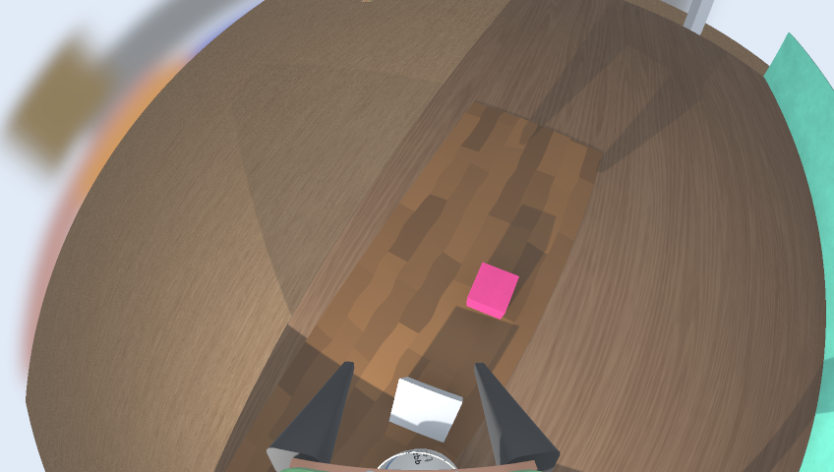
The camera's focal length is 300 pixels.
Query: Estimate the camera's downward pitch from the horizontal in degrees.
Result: 64
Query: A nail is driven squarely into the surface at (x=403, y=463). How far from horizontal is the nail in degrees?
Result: 90
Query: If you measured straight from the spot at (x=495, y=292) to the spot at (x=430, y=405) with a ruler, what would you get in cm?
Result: 11.6
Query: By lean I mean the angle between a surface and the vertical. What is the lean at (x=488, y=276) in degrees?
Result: 90
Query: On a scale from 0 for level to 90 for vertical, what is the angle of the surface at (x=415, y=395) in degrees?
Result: 39
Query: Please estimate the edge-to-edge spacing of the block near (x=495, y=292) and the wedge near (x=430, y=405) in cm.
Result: 8.5
